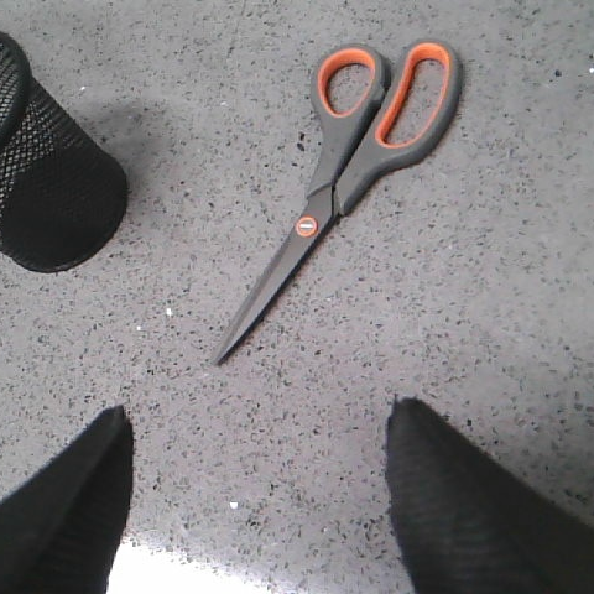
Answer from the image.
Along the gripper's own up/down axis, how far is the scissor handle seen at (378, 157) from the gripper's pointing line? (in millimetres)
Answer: Up by 25 millimetres.
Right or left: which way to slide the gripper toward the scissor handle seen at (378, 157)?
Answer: Right.
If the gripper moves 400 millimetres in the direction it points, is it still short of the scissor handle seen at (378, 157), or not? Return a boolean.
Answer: False
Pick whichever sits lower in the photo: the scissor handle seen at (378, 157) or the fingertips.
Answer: The fingertips.
